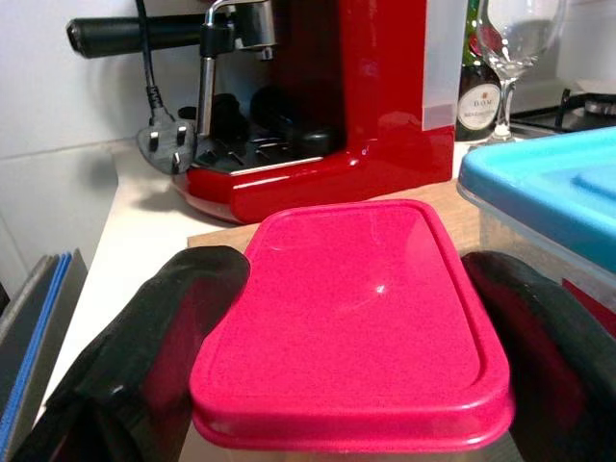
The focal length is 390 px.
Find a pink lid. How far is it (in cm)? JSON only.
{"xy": [356, 346], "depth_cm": 8.0}
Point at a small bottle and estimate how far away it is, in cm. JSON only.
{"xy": [479, 84], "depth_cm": 43.2}
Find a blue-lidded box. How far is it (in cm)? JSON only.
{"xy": [544, 192], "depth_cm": 10.8}
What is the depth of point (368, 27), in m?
0.275
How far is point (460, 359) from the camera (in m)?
0.072
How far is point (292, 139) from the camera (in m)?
0.330
